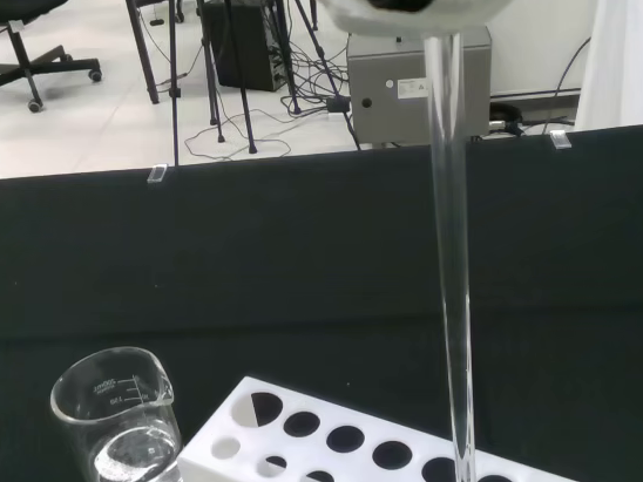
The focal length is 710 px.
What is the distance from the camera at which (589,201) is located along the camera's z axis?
760mm

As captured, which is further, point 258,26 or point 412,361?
point 258,26

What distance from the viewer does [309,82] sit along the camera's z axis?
3.133 meters

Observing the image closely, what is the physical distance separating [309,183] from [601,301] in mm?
369

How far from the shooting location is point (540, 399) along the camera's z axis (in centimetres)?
53.3

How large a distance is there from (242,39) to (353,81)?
921 mm

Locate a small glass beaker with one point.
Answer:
[120,447]

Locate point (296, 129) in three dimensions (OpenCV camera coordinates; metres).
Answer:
(-0.098, -0.437, 2.806)

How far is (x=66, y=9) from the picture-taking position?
476.4cm

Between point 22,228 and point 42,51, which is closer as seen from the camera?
point 22,228

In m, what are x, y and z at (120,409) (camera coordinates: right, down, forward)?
(-0.140, 0.118, 0.502)

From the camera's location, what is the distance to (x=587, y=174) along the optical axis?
0.808m

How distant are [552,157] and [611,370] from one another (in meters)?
0.360

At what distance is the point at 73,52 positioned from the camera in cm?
397.7

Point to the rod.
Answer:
(451, 260)

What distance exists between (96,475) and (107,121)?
2.820 meters

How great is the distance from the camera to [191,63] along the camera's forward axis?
357.7 cm

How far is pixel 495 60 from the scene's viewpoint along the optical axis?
2.661 metres

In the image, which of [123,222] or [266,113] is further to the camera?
[266,113]

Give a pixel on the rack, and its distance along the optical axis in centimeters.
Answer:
(303, 460), 39.2 centimeters
